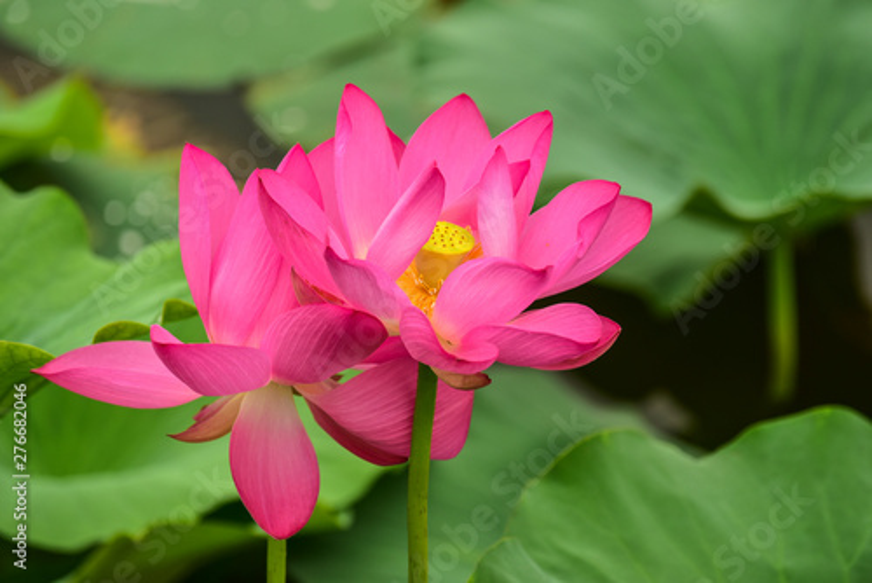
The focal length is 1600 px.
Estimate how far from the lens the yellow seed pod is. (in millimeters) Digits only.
704
